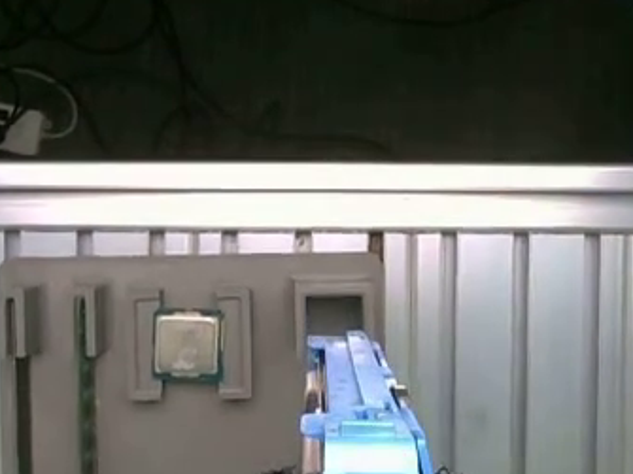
(1) Which sits further from the lens, the disk at pixel (350, 414) or the spot at pixel (65, 78)?
Solution: spot at pixel (65, 78)
(2) Estimate the real-world distance between the grey tray at pixel (189, 463) and the disk at pixel (350, 414). (Unit: metres) Roughly is fine. Just the number.
Solution: 0.27
(3) what is distance between the spot at pixel (514, 253) and the chip at pixel (184, 346)
(Unit: metres) Roughly is fine. Just the number.
Solution: 0.18
(4) What's the camera's distance to the grey tray at pixel (189, 463), in metres? Roughly is fine. Just the number.
Solution: 0.40
(5) Could you estimate how much farther the spot at pixel (322, 259) is from the camera than the spot at pixel (375, 442), in metres? Roughly is fine. Just the number.
Solution: 0.26
(6) Does the spot at pixel (201, 51) or the chip at pixel (184, 346) sit farther from the camera?
Solution: spot at pixel (201, 51)
(7) Judging from the image, how far is the spot at pixel (65, 78) from the spot at pixel (257, 33), in metres? Roughly is fine. Just the number.
Solution: 0.32
(8) Please report the distance between the lens and the spot at pixel (514, 253). (Unit: metres) Roughly is fine. Just the number.
Solution: 0.41
